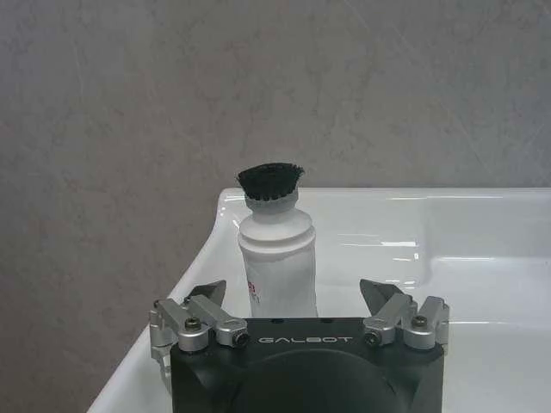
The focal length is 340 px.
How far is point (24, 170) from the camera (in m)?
0.426
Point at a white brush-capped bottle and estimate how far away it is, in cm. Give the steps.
Location: (276, 238)
Opposite edges: (238, 241), (314, 240)
Apparent span = sqrt((314 - 238)^2 + (241 - 240)^2) = 76 px
True span: about 3.7 cm
Depth = focal length * true span / apparent span = 340 * 3.7 / 76 = 16.6 cm
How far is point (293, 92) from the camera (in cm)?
34.1
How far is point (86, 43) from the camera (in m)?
0.353
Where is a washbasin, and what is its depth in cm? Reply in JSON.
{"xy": [469, 247], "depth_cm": 34.9}
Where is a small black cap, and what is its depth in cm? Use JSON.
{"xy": [269, 181], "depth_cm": 15.5}
